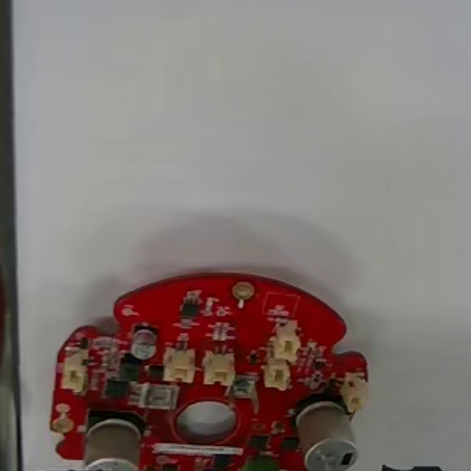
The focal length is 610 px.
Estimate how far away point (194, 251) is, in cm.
17.3
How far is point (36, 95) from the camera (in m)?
0.152
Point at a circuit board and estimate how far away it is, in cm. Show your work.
Pixel: (208, 377)
Edge pixels: (55, 386), (366, 386)
Size in pixels = 366 − 55 = 311 px
True size ≈ 9.0 cm
Depth = focal length × true size / size in pixels = 610 × 9.0 / 311 = 17.7 cm
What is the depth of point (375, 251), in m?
0.183
